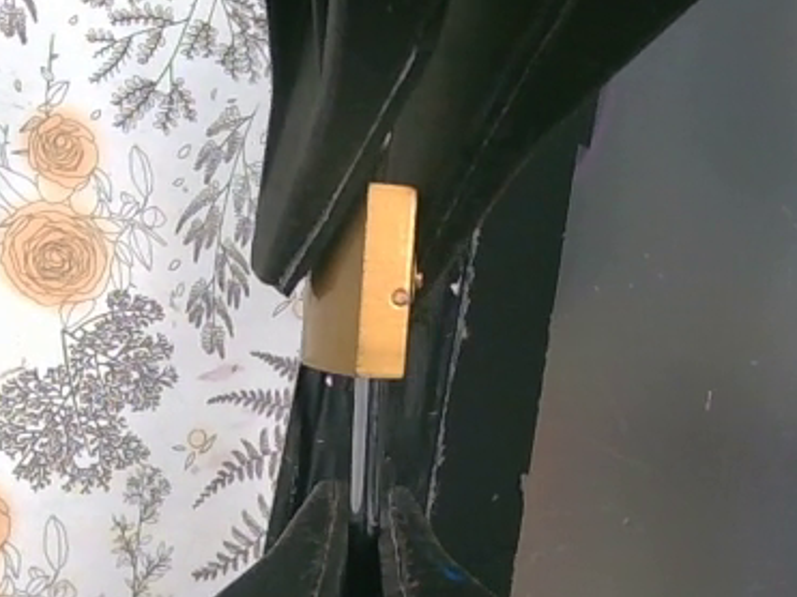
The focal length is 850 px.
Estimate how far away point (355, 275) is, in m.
0.115
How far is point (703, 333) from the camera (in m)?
0.492
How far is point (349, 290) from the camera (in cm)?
11.6
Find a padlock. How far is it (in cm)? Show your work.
Pixel: (361, 286)
Opposite edges: (347, 374), (372, 182)
Size in pixels = sqrt((372 - 347)**2 + (374 - 182)**2) = 194 px
Physical size ~ 2.6 cm
Distance from the camera = focal length * physical size / size in pixels = 850 * 2.6 / 194 = 11.4 cm
